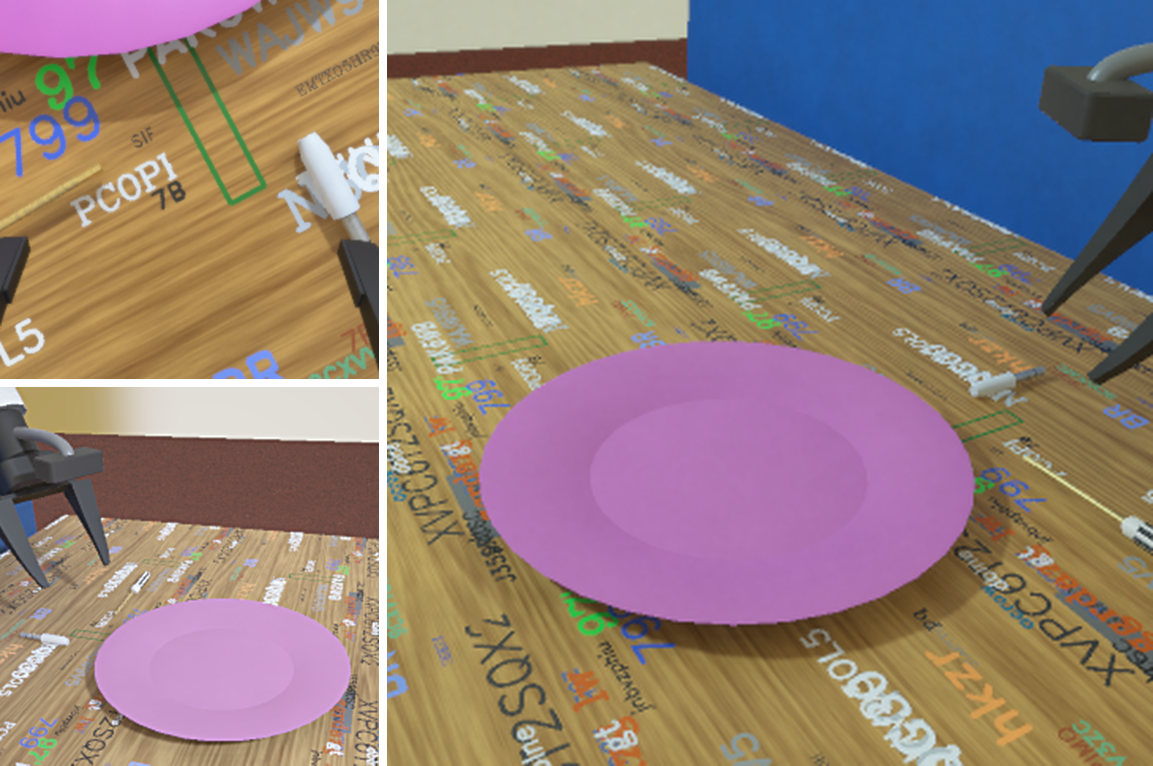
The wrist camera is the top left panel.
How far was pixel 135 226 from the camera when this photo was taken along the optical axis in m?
0.186

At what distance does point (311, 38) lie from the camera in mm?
187

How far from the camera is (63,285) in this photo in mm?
186

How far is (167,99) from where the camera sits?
187mm
